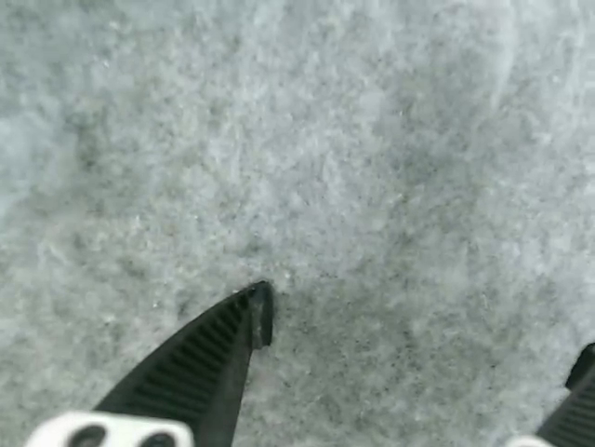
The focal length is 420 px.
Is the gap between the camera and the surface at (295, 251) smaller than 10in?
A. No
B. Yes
B
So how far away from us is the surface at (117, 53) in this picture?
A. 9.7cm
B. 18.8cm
A
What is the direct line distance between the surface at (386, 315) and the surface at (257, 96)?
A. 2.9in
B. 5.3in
A
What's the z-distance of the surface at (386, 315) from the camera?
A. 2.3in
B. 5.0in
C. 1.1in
B
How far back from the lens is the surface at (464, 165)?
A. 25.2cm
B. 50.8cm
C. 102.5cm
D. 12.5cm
D
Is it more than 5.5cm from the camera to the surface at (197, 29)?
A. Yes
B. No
A
